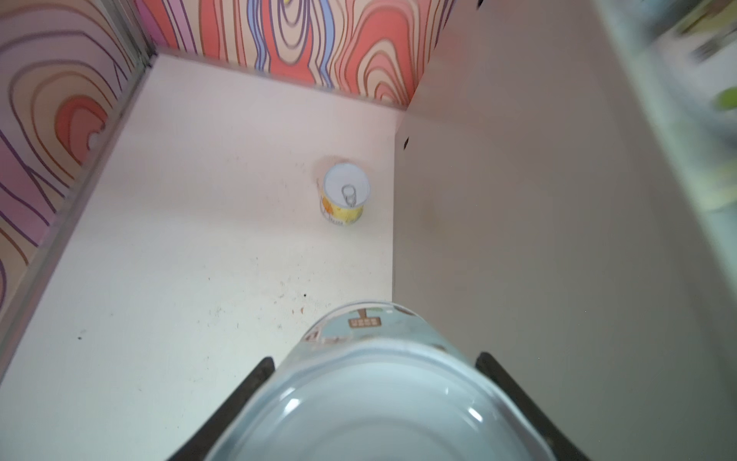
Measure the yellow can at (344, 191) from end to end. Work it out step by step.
Actual size ≈ 9.4 cm
Edge pixels: (334, 223), (353, 164)
Size in pixels = sqrt((353 - 334)^2 + (223 - 164)^2) = 62 px
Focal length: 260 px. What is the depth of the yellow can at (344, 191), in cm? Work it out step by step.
Distance = focal length * actual size / size in pixels = 260 * 9.4 / 62 = 39.4 cm
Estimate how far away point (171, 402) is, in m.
0.302
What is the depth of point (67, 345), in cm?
29.9
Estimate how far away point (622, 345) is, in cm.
10.8
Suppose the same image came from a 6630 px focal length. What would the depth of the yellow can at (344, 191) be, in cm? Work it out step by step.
Distance = focal length * actual size / size in pixels = 6630 * 9.4 / 62 = 1005.2 cm
